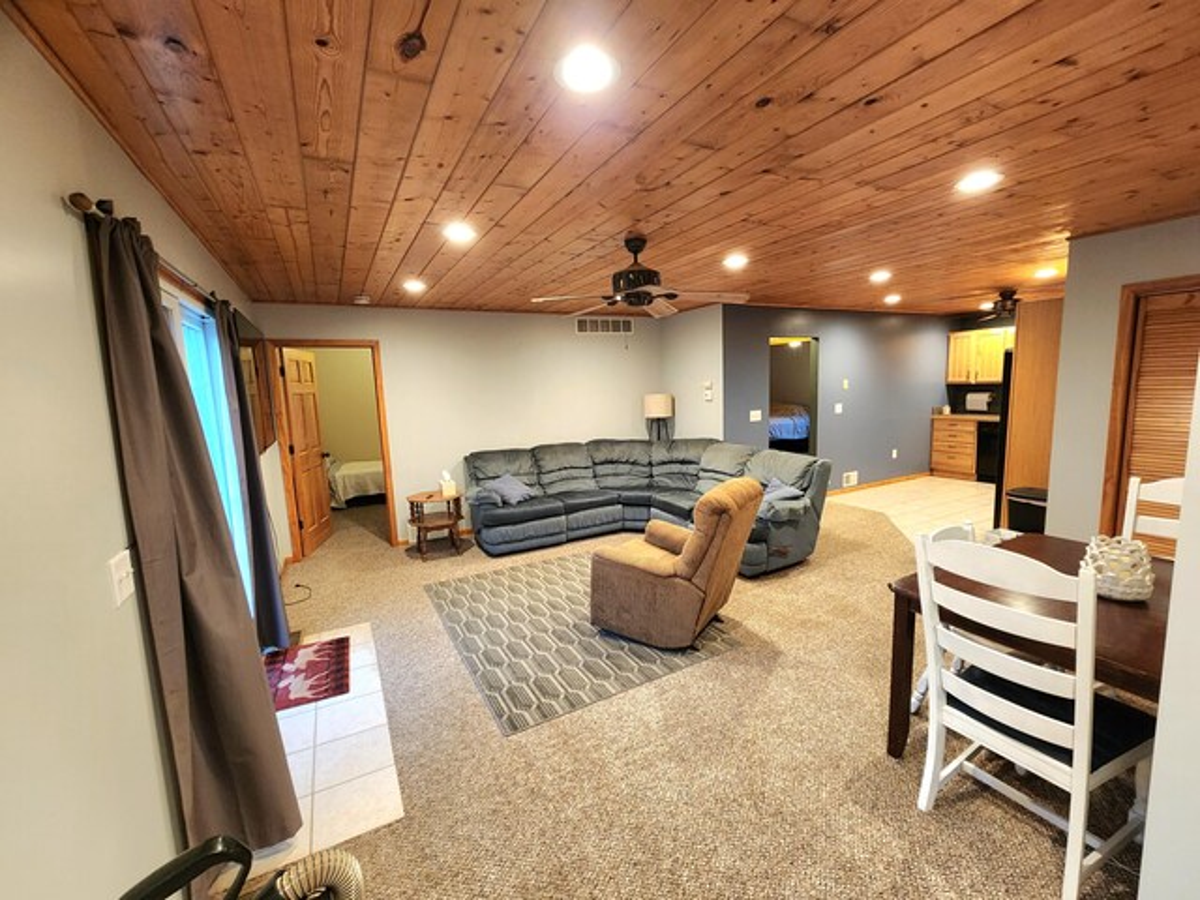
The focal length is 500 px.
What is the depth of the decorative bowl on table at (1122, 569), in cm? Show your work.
Endpoints: (1082, 565), (1152, 565)
True size ≈ 23.9 cm
Size in the image = 1152 - 1082 = 70 px
Distance = focal length × true size / size in the image = 500 × 23.9 / 70 = 170.7 cm
